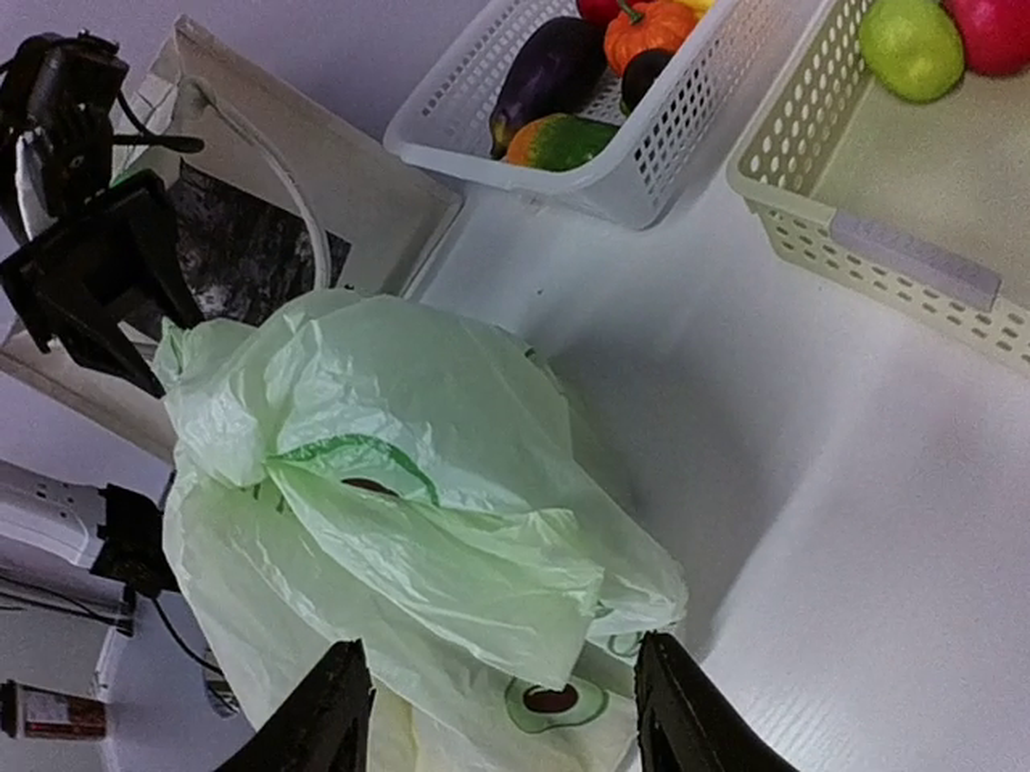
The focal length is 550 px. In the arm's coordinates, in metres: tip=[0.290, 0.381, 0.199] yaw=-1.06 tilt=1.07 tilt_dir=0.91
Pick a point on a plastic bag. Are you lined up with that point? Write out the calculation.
Plastic bag: pixel (383, 489)
Where the gripper would land if lowered straight down: (735, 639)
Gap right in the image ≈ -0.049 m
Gap up in the image ≈ 0.047 m
Image right, in the arm's axes = (cos(yaw), sin(yaw)) = (cos(-1.06), sin(-1.06)) = (0.489, -0.872)
Image up, in the arm's axes = (-sin(yaw), cos(yaw)) = (0.872, 0.489)
Move = gap right × image right + gap up × image up = -0.049 × (0.489, -0.872) + 0.047 × (0.872, 0.489) = (0.017, 0.066) m
New position = tip + move = (0.290, 0.381) + (0.017, 0.066) = (0.307, 0.447) m
Distance to move = √(0.017² + 0.066²) = 0.068 m
Lined up (within 0.02 m)? 0.068 ≥ 0.02, so no
